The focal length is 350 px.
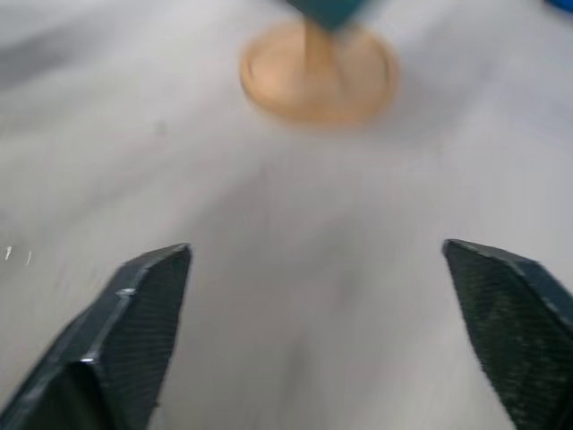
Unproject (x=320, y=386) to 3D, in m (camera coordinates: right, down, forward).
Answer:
(0.015, 0.069, 0.140)

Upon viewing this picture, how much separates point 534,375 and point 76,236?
201 millimetres

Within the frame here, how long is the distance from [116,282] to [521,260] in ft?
0.28

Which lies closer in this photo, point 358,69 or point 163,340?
point 163,340

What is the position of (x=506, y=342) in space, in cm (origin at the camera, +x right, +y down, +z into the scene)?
(4.7, 2.7, 7.3)

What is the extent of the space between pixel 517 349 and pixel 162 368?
0.07 m

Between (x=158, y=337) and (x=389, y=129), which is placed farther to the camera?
(x=389, y=129)

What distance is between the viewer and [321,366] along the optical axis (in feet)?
0.47

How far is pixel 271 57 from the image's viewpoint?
25.5 centimetres

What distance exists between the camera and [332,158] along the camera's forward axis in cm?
21.4

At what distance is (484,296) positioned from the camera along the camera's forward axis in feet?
0.27

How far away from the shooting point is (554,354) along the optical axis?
0.06 metres

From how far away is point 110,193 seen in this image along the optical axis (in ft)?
0.67

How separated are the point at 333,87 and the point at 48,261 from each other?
20.0 centimetres

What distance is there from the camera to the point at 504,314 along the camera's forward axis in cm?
7.4

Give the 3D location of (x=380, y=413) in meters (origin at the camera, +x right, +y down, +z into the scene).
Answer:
(0.038, 0.076, 0.133)

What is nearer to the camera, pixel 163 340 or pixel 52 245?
pixel 163 340

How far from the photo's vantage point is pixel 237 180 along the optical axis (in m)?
0.21

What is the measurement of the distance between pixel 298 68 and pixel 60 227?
18.1 cm

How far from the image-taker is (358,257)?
17.3 cm

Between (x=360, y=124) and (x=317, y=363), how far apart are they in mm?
150
